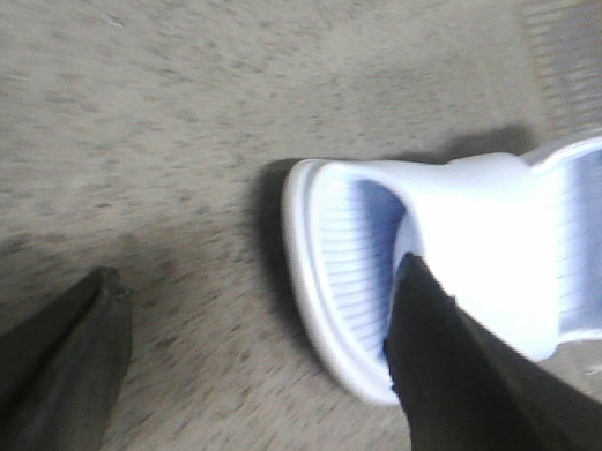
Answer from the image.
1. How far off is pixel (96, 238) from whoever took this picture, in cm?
16.7 centimeters.
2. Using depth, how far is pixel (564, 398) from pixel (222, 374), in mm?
132 millimeters.
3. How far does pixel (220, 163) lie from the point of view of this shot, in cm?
20.5 centimeters.
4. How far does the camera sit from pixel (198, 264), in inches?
7.5 inches.
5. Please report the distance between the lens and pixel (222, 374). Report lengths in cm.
19.1 centimeters.
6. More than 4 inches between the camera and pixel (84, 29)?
Yes.
